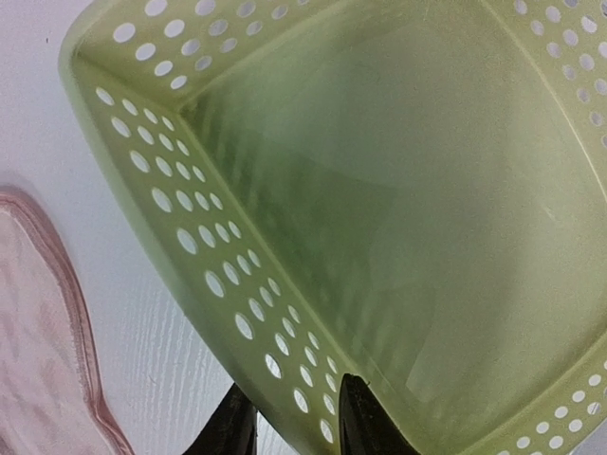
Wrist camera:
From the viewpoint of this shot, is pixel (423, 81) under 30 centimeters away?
Yes
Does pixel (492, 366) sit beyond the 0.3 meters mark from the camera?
No
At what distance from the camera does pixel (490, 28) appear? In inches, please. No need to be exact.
5 inches from the camera.
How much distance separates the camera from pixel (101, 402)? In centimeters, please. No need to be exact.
Its depth is about 17 centimeters.
